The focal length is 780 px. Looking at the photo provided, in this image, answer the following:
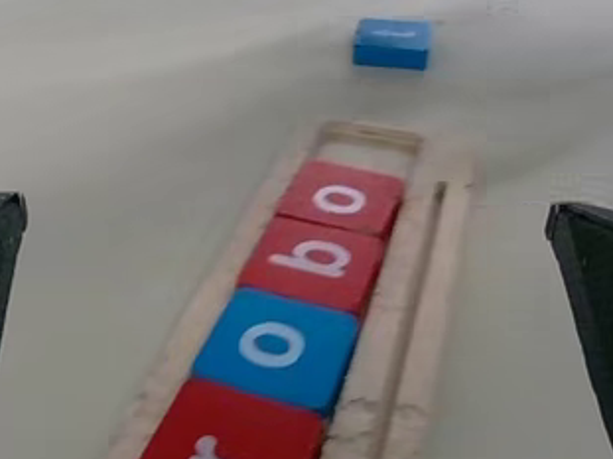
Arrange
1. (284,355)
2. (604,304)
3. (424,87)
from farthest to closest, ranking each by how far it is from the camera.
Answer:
(424,87) > (284,355) > (604,304)

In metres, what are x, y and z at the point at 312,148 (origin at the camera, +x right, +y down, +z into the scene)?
(0.002, -0.028, 0.269)

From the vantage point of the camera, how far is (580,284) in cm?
10.0

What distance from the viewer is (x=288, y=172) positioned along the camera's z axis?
9.99 inches

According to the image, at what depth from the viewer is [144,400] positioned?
17.8cm

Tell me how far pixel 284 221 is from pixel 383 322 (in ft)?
0.149

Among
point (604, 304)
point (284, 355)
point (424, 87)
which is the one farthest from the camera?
point (424, 87)

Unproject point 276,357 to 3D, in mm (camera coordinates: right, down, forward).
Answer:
(-7, 30, 182)

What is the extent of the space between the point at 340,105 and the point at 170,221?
0.098 meters

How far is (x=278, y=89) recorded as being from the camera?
326 millimetres

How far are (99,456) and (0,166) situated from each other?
131 mm

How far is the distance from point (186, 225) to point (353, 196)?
57mm

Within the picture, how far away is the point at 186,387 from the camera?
17.3cm

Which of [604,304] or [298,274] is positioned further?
[298,274]

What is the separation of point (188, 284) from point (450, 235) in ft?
0.258

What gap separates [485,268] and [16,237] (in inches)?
6.92

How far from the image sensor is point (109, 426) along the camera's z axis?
193 mm

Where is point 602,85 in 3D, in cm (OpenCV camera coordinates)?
(12.3, -6.0, 33.1)

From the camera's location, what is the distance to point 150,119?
0.304 meters

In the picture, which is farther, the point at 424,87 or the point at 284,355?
the point at 424,87

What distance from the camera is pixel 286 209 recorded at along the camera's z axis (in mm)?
228

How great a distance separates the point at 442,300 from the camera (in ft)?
0.675
